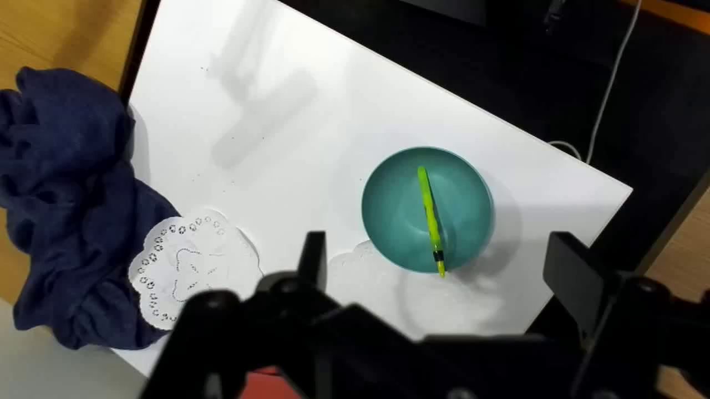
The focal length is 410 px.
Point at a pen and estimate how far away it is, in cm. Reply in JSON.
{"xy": [429, 210], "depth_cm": 57.0}
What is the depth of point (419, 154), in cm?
56.0
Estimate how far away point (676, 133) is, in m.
1.178
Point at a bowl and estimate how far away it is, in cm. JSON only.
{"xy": [388, 210], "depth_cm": 60.6}
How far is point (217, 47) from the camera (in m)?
0.633
